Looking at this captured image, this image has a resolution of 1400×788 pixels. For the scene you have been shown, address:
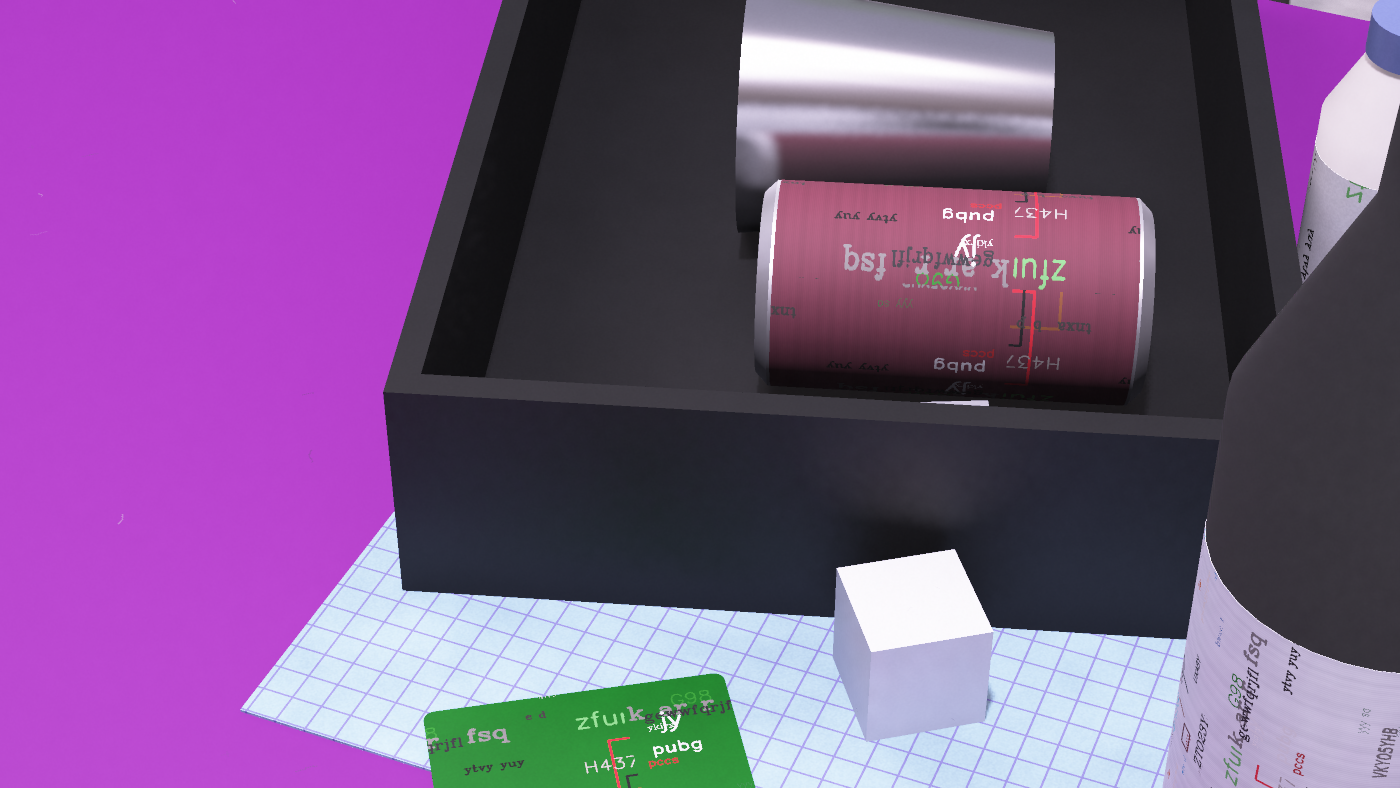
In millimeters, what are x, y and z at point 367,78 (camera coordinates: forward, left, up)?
(988, 129, 122)

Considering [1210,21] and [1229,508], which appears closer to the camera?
[1229,508]

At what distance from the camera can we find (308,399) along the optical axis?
0.83 metres

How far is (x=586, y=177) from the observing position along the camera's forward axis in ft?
3.04

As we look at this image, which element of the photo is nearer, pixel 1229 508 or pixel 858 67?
pixel 1229 508

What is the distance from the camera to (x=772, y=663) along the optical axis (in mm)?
734

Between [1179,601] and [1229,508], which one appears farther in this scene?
[1179,601]

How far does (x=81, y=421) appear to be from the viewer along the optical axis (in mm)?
822

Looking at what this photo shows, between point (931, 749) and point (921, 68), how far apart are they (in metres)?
0.25

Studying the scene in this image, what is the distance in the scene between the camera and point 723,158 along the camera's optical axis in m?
0.94

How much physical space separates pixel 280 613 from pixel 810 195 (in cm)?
20.8

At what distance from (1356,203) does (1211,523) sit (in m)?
0.29

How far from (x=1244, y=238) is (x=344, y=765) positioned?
33.1cm

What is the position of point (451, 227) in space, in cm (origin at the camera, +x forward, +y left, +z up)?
(77.5, 7.5, 5.1)

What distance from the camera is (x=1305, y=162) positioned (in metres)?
0.94

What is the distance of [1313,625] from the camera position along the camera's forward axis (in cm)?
52.0

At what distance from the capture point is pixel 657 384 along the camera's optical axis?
2.727ft
